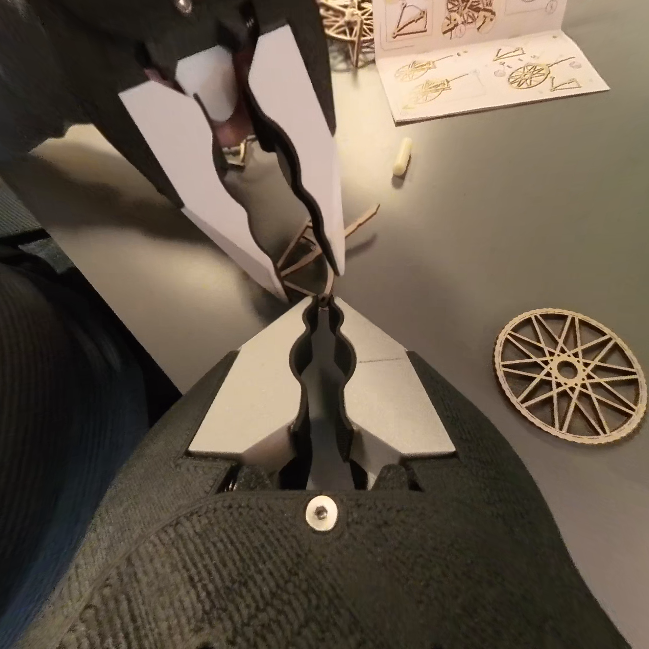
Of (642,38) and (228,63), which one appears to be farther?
(642,38)

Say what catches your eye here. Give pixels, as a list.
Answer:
- small peg (323, 301)

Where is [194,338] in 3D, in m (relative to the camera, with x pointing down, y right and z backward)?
(0.008, -0.076, -0.160)

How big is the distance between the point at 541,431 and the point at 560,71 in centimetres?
28.2

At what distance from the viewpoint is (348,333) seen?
0.10 metres

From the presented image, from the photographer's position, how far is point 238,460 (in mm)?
64

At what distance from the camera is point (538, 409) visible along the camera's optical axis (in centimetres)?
13.0

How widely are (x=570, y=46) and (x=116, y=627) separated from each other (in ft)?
1.35

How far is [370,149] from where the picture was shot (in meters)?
0.20

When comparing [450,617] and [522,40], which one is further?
[522,40]

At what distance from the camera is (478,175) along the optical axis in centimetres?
18.7

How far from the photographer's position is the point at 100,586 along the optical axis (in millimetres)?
42

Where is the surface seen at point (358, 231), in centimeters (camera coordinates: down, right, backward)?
(-6.1, 2.2, -17.8)

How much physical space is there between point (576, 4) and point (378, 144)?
25.2 cm

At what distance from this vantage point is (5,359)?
0.16 m

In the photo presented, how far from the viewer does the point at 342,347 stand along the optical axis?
10.3cm

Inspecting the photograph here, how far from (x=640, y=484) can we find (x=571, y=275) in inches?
4.06

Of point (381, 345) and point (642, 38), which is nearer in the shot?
point (381, 345)
